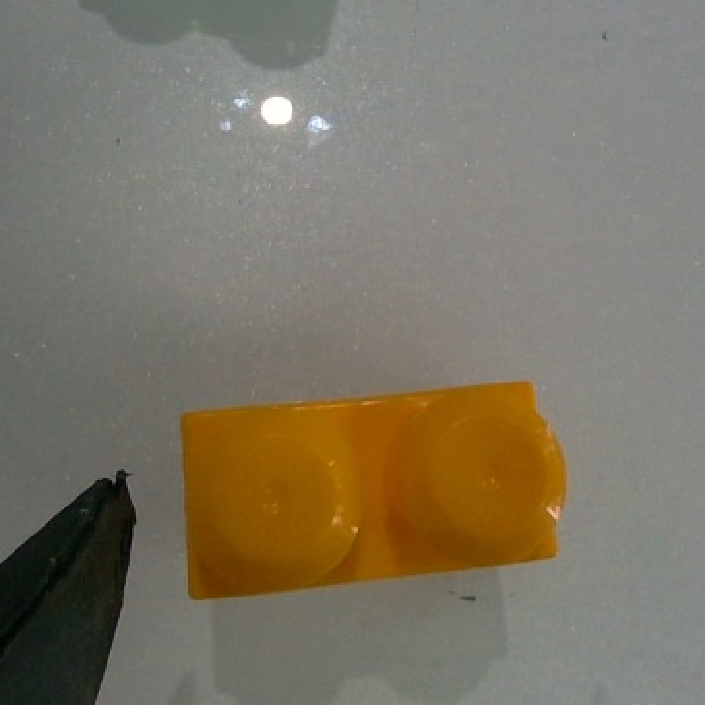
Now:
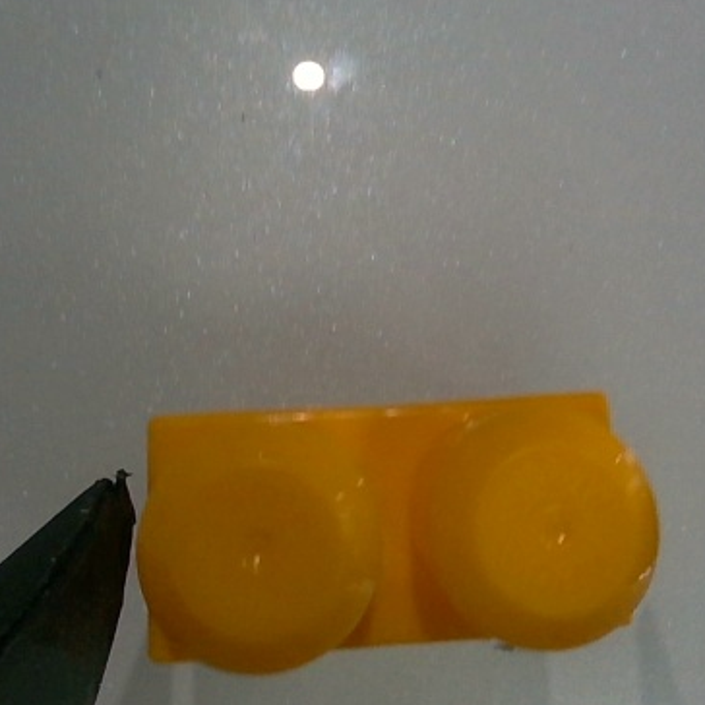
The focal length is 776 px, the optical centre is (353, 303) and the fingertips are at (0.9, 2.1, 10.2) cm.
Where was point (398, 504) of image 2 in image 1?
[375, 469]
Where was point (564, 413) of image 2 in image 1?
[497, 395]
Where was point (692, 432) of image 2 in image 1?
[618, 419]
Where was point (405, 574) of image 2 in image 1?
[382, 520]
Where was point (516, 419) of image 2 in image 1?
[460, 400]
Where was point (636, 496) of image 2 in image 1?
[550, 456]
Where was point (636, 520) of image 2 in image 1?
[549, 470]
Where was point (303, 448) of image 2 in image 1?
[303, 428]
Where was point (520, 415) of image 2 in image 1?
[463, 397]
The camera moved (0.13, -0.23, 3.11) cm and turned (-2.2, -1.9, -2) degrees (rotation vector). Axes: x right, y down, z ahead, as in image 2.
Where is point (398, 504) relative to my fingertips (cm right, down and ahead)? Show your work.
Same point in image 1: (375, 469)
Lens distortion: small
Without the rotation = (375, 469) rotated by (2.2, 1.9, 2) degrees = (395, 439)
Shift in y = 439 - 504 = -65 px
Pixels from centre = 439 - 303 = 136 px
Depth = (focal length * move down - pixels from centre * move ahead) / shift = (776 * (-0.23) - 136 * 3.11) / (-65) = (-178.48 - 422.96) / (-65) = -601.44 / (-65) = 9.3 cm
Right of the camera = (x - centre x) * depth / focal length = (398 - 353) * 9.3 / 776 = 0.5 cm
Down from the camera = (y - centre y) * depth / focal length = (504 - 303) * 9.3 / 776 = 2.4 cm
Offset = (right, down, depth) - fingertips = (0.5, 2.4, 9.3) - (0.9, 2.1, 10.2) = (-0.4, 0.3, -0.9) cm
Between the fingers? yes
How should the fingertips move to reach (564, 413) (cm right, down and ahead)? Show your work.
Same point in image 1: (497, 395)
Lens distortion: small
Without the rotation = (497, 395) rotated by (2.2, 1.9, 2) degrees = (520, 371)
Shift in x = 520 - 564 = -44 px
Pixels from centre = 520 - 353 = 167 px
Depth = (focal length * move right - pixels from centre * move ahead) / shift = (776 * 0.13 - 167 * 3.11) / (-44) = (100.88 - 519.37) / (-44) = -418.49 / (-44) = 9.5 cm
Right of the camera = (x - centre x) * depth / focal length = (564 - 353) * 9.5 / 776 = 2.6 cm
Down from the camera = (y - centre y) * depth / focal length = (413 - 303) * 9.5 / 776 = 1.3 cm
Offset = (right, down, depth) - fingertips = (2.6, 1.3, 9.5) - (0.9, 2.1, 10.2) = (1.7, -0.8, -0.7) cm
Between the fingers? maybe
